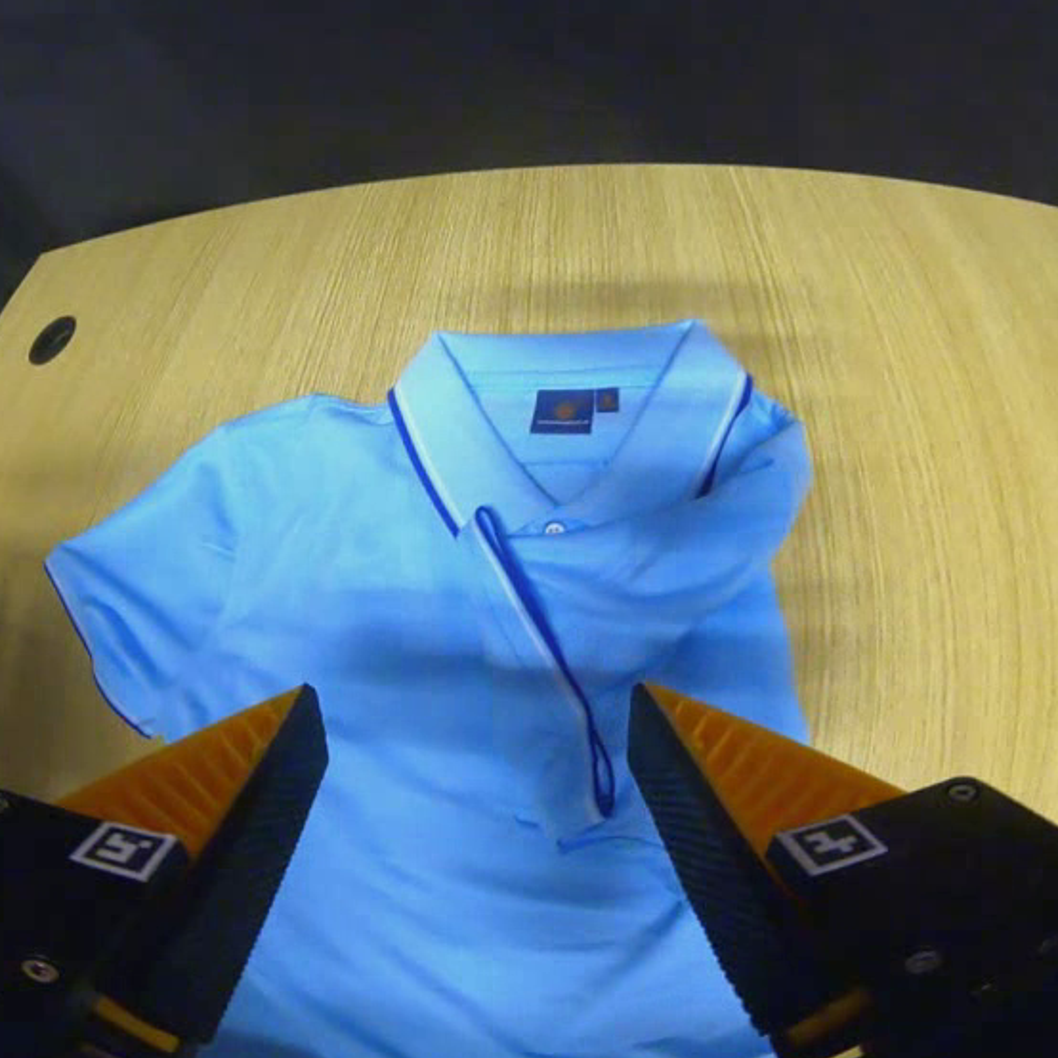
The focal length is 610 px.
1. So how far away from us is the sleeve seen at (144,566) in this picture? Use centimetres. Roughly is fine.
Around 29 cm.
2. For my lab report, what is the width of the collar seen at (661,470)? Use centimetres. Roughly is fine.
I'd estimate 16 cm.
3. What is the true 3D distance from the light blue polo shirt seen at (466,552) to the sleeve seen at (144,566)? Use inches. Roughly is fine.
approx 7 in
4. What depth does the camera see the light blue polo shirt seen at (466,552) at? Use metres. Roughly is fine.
It's about 0.26 m away.
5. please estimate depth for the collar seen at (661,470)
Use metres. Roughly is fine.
It's roughly 0.26 m from the lens.
